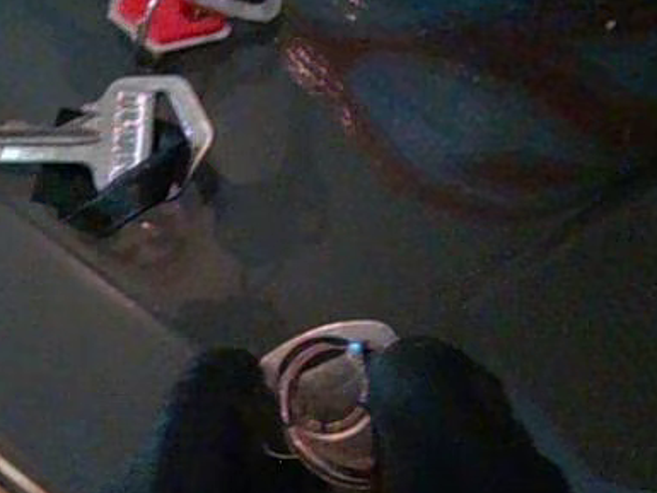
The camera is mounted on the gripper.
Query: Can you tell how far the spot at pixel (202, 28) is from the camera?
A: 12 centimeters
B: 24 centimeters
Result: A
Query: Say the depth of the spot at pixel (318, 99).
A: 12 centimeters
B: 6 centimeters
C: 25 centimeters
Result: A
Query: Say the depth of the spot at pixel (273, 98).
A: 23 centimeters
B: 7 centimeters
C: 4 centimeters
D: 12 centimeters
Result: D
